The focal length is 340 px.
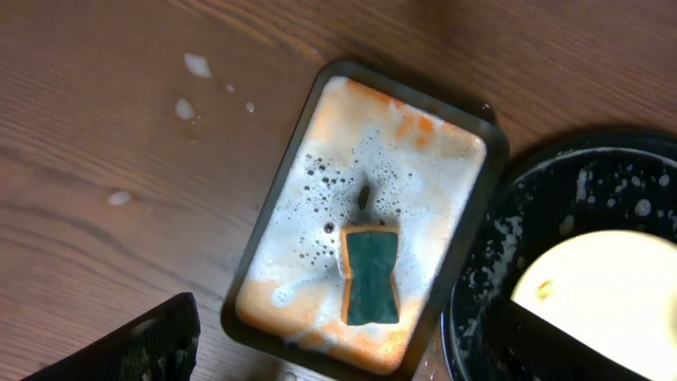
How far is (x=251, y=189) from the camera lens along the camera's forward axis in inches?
13.66

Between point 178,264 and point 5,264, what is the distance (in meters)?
0.17

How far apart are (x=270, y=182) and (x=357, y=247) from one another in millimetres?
108

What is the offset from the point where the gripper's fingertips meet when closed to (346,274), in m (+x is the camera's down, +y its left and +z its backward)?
(0.048, -0.007, -0.243)

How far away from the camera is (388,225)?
344 mm

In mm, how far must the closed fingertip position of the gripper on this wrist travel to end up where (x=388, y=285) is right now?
242

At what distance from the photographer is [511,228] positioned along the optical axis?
35.4cm

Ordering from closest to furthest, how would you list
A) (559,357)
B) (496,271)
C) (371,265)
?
(559,357), (371,265), (496,271)

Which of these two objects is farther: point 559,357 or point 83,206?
point 83,206

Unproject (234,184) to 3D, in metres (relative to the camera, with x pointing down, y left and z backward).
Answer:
(-0.006, 0.107, -0.347)

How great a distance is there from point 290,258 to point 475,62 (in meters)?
0.27

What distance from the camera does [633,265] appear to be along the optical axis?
352mm

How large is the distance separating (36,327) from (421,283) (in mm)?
391

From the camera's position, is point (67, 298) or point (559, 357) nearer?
point (559, 357)

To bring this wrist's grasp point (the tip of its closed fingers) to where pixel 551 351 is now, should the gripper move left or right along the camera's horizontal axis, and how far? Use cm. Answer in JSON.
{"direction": "right", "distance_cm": 4.2}

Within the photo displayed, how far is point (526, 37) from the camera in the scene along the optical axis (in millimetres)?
346

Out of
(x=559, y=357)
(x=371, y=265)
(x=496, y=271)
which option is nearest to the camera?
(x=559, y=357)

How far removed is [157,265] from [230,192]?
105 mm

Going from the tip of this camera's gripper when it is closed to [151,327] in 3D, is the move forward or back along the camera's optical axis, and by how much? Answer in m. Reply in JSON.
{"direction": "back", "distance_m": 0.022}

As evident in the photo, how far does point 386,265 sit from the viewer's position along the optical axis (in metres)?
0.32

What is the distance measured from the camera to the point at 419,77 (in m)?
0.34

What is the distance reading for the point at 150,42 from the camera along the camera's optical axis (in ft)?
1.10

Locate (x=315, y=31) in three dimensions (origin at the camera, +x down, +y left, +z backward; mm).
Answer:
(-159, 25, -340)

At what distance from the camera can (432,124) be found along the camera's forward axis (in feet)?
1.12

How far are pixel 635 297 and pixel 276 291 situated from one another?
1.218ft

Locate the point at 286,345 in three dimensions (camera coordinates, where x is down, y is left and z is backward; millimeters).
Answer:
(153, 54, -340)
